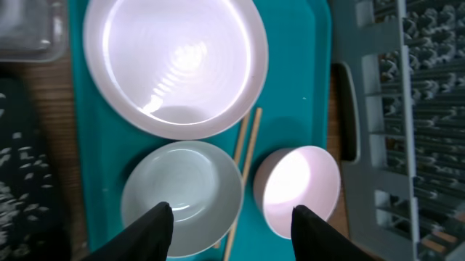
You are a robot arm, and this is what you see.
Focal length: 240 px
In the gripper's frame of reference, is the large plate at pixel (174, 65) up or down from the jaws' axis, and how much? up 2.4 cm
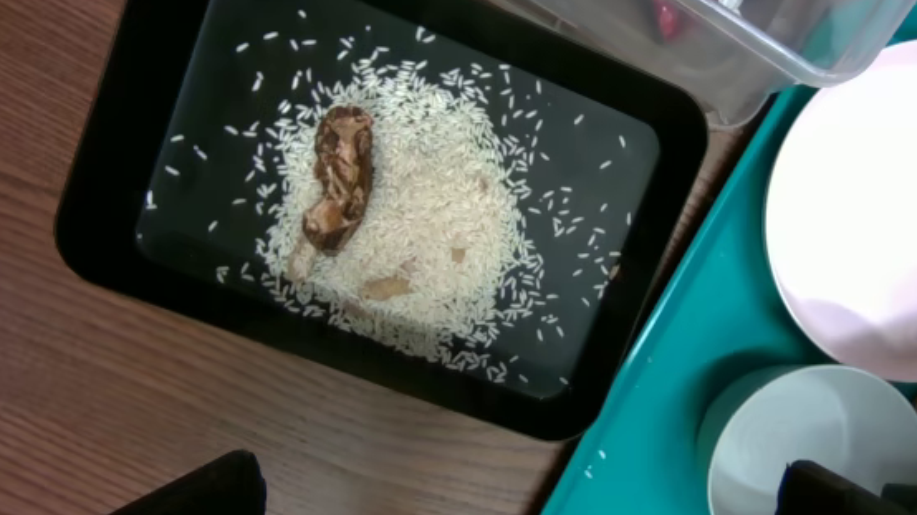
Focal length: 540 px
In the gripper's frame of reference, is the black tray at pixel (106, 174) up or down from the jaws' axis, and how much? up 1.0 cm
